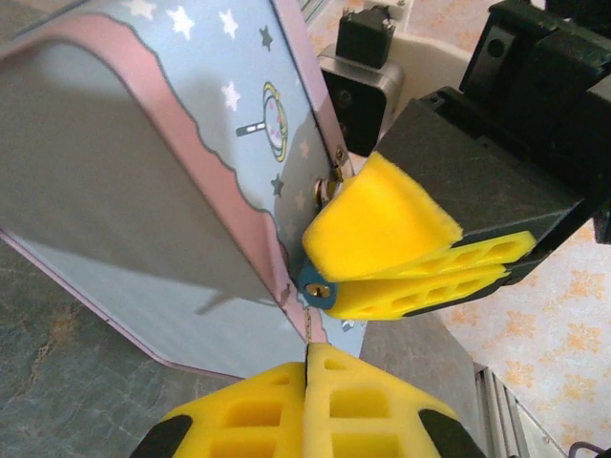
Depth to the key at (307, 326), please.
[1] 130 millimeters
[2] 224 millimeters
[1] 130 millimeters
In this picture, how far from the camera is the spot at pixel (339, 233)?
[1] 40 millimeters
[2] 25 millimeters
[3] 99 millimeters
[4] 63 millimeters
[3] 99 millimeters
Kindly provide the distance between the spot at pixel (589, 128) and the key at (307, 326).
[1] 171 millimeters
[2] 104 millimeters
[2] 104 millimeters
Which one is farther, camera-wise: the spot at pixel (389, 214) or the spot at pixel (211, 443)?
[1] the spot at pixel (389, 214)
[2] the spot at pixel (211, 443)
[1] the spot at pixel (389, 214)
Which is the more faraway one, the spot at pixel (206, 121) or the spot at pixel (589, 128)?
[1] the spot at pixel (206, 121)
[2] the spot at pixel (589, 128)
[2] the spot at pixel (589, 128)
camera to the spot at pixel (178, 101) distance pls
[1] 51 millimeters
[2] 33 millimeters
[3] 77 millimeters
[3] 77 millimeters
Give me the depth of the spot at pixel (455, 343).
[1] 2616 millimeters
[2] 1650 millimeters
[3] 656 millimeters
[4] 1040 millimeters
[3] 656 millimeters
